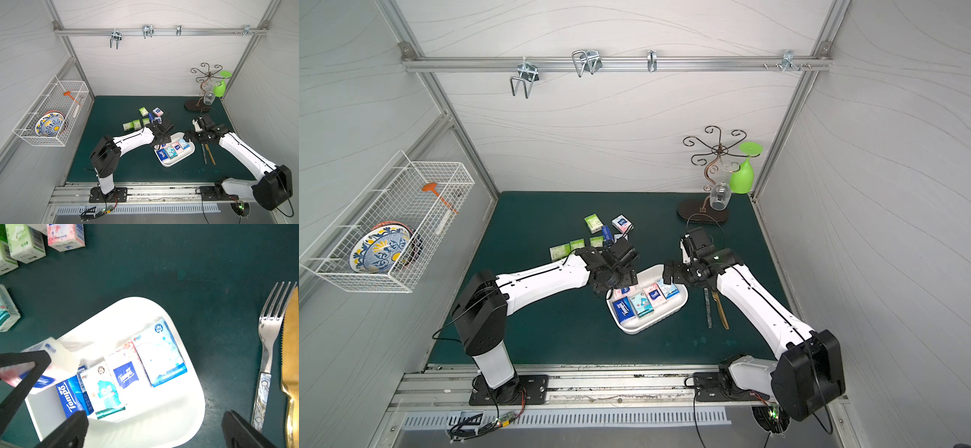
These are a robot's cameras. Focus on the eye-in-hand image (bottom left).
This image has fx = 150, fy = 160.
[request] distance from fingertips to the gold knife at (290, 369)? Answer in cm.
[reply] Roughly 19.8 cm.
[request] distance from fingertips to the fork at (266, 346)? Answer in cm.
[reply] Roughly 18.1 cm.
